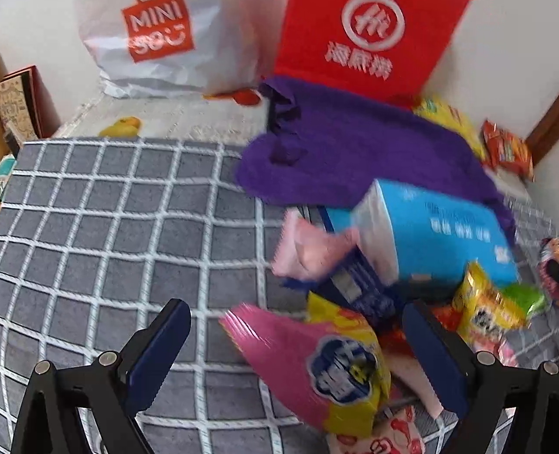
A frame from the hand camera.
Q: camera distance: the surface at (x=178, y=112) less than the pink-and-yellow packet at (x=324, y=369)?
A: nope
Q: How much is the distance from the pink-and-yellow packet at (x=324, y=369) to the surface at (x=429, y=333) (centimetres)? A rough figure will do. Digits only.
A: 5
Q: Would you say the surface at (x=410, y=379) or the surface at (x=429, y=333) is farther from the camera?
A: surface at (x=410, y=379)
